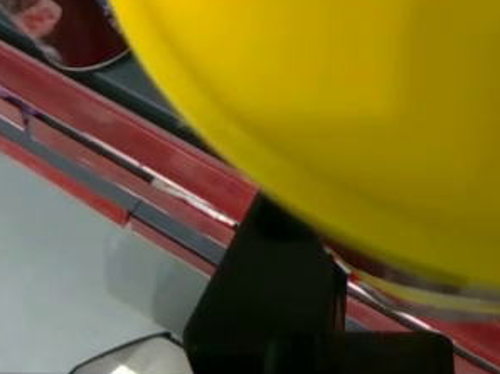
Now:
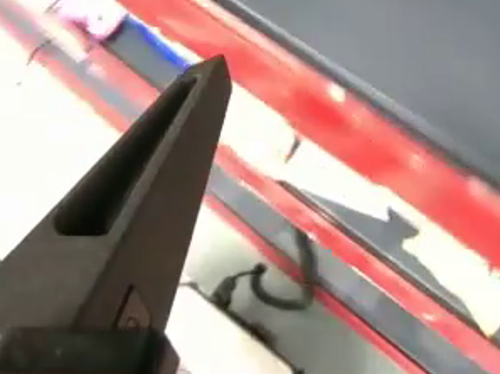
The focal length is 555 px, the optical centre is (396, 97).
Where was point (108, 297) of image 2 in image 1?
on the gripper
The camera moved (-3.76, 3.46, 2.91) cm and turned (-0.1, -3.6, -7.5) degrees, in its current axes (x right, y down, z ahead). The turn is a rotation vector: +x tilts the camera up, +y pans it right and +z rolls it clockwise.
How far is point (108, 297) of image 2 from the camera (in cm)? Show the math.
Same point in image 1: it moves with the camera, so can't triangulate
Depth by eye ≈ 7.4 cm
